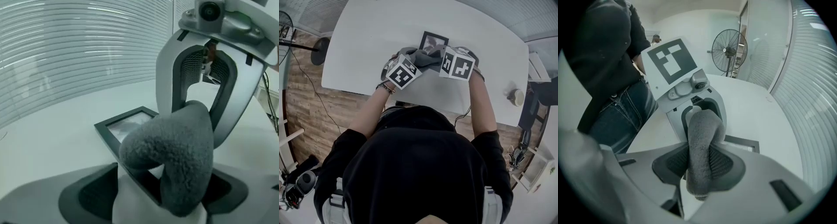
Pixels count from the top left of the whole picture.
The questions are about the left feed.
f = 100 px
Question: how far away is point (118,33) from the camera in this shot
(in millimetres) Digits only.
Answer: 392

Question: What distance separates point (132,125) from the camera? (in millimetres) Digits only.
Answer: 169

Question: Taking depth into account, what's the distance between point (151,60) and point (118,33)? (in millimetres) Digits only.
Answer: 257

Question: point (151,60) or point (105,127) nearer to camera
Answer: point (105,127)

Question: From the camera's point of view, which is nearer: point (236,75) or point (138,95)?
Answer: point (236,75)

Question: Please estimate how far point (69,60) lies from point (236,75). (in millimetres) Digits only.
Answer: 480

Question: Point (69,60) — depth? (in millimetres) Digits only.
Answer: 325

